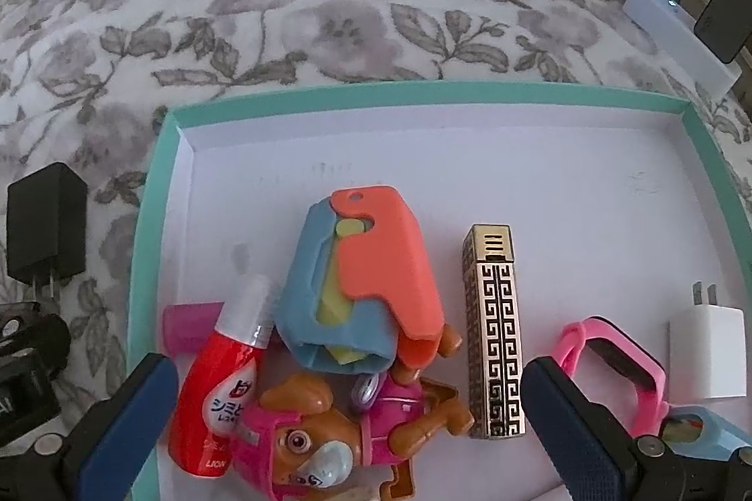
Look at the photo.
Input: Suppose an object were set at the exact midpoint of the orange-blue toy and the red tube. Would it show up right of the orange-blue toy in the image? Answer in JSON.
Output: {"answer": "no"}
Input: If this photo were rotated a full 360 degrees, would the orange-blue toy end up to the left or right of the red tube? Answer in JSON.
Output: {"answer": "right"}
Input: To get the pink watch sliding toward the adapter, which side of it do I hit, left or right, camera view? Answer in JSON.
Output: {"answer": "right"}
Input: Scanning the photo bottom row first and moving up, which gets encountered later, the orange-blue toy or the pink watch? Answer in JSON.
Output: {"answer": "the orange-blue toy"}
